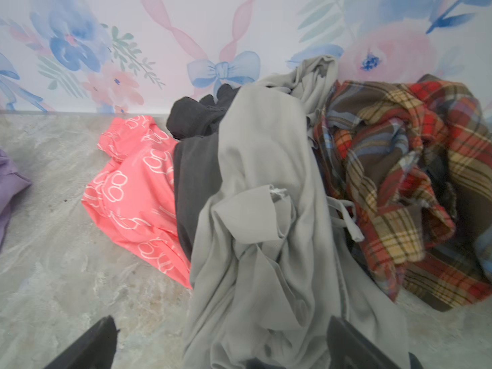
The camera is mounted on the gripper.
Operator: Follow the gripper's pointing line: does it get within 5 centimeters of the beige-grey garment located at (265,216)? Answer yes or no.
Robot: Yes
Operator: Does the red plaid shirt located at (422,181) lie left or right of the jaws?
Robot: Right
Operator: Question for the scene: gripper goes 10 centimeters ahead in its facing direction — is the beige-grey garment located at (265,216) still beyond it? Answer yes or no.
Robot: No
Operator: Does the TCP fall short of the red plaid shirt located at (422,181) after 30 centimeters along its heading? Answer yes or no.
Robot: No
